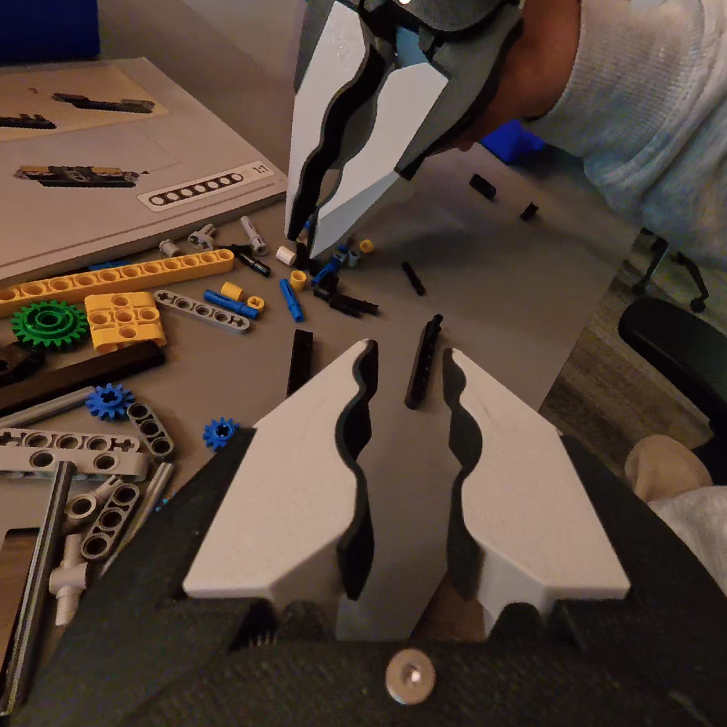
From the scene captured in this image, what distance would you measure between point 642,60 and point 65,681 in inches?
12.09

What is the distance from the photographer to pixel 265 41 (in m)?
0.368

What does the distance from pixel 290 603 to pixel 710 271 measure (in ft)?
9.780

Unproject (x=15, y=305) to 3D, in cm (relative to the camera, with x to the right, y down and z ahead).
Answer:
(-12.3, -1.9, 17.4)

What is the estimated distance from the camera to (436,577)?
0.159m

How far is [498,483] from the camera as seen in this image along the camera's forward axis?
3.03 inches

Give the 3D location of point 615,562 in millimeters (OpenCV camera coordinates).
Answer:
(41, 32, 60)

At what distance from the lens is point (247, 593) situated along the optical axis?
0.210 ft

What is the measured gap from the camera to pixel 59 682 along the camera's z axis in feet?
0.184

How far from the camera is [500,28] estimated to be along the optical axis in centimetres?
16.5

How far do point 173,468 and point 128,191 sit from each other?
142mm

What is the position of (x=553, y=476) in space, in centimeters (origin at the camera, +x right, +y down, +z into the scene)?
(3.8, 2.3, 7.7)

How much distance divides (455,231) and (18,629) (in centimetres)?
29.2

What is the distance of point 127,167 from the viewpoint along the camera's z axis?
0.233m

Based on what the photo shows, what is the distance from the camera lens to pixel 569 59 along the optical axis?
208mm

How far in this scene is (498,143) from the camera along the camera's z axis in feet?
1.267
